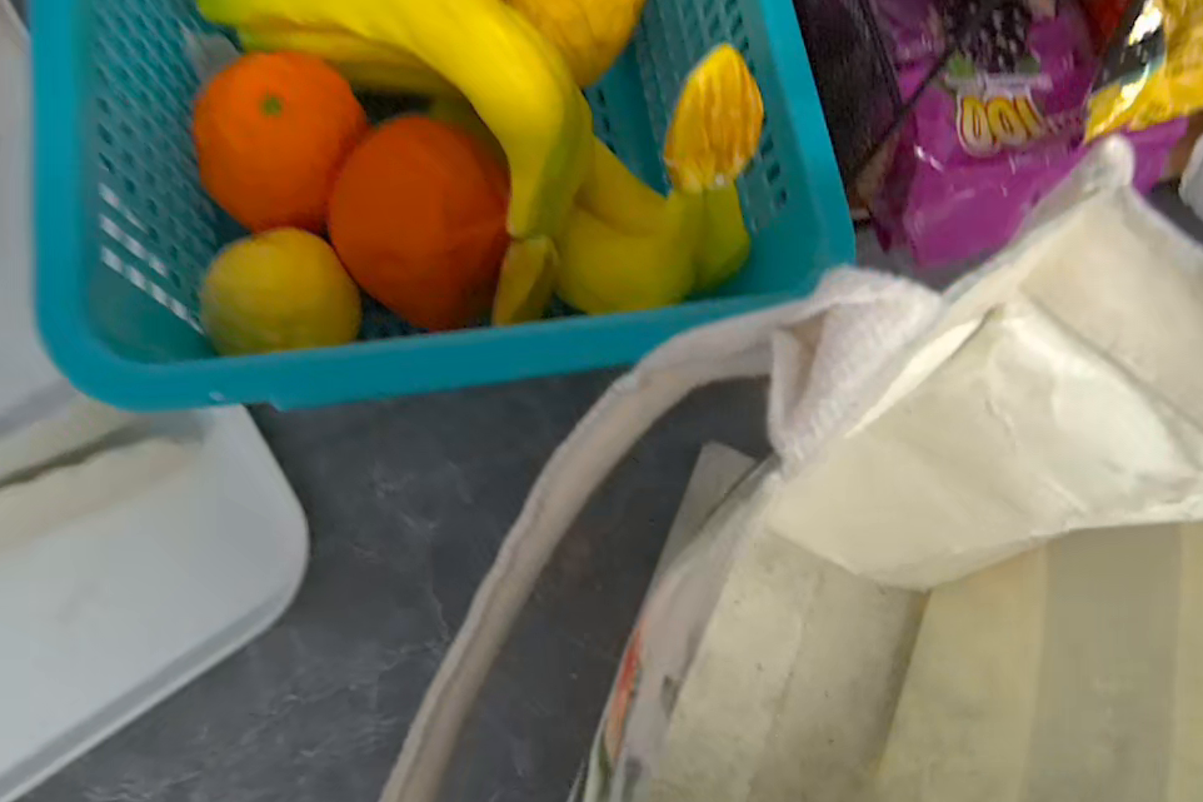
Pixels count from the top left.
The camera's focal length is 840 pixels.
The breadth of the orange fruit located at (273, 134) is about 59mm.
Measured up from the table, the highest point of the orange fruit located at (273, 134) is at 61mm.
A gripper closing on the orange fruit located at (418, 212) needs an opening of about 69mm.
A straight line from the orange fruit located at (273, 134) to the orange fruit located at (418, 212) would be 66mm long.
